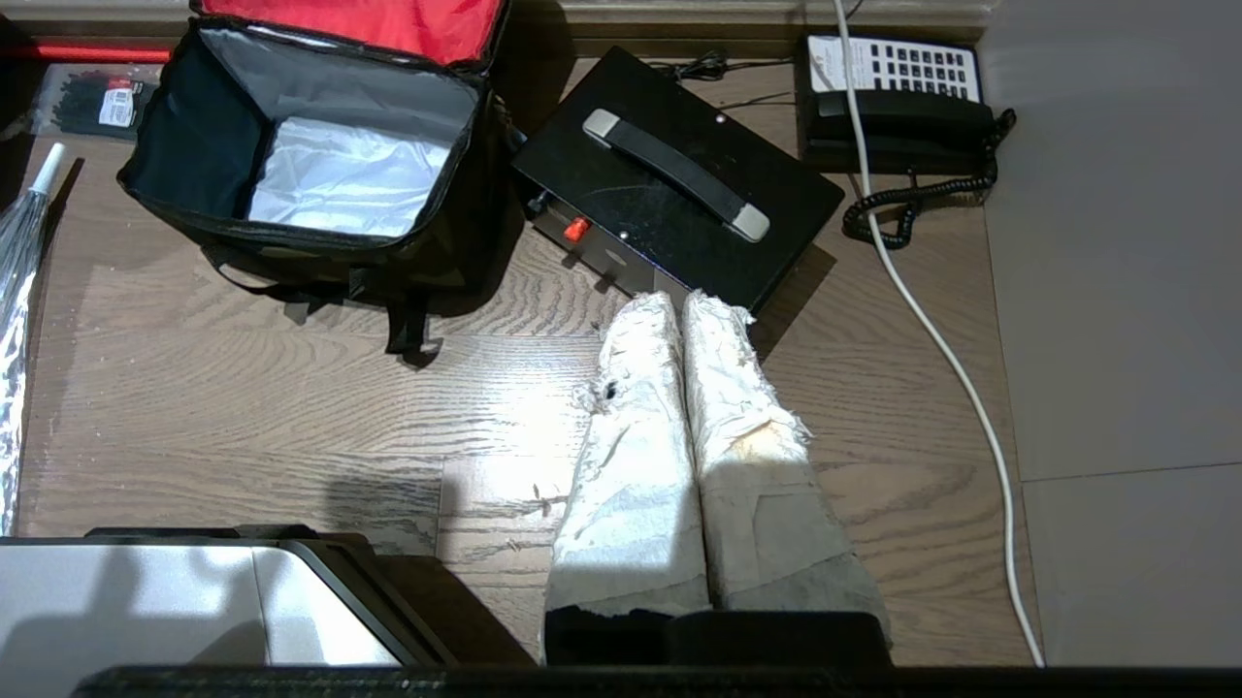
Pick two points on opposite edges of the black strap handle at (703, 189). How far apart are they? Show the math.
Actual size ≈ 20.1 cm
Opposite edges: (591, 114), (766, 231)
Apparent size = √((766 − 591)² + (231 − 114)²) = 211 px
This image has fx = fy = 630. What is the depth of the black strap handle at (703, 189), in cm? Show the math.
Distance = focal length × actual size / apparent size = 630 × 20.1 / 211 = 60.0 cm
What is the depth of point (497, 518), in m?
0.651
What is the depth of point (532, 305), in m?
0.707
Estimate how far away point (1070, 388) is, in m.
0.581
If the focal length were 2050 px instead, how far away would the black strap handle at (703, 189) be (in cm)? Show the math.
Distance = focal length × actual size / apparent size = 2050 × 20.1 / 211 = 195.3 cm
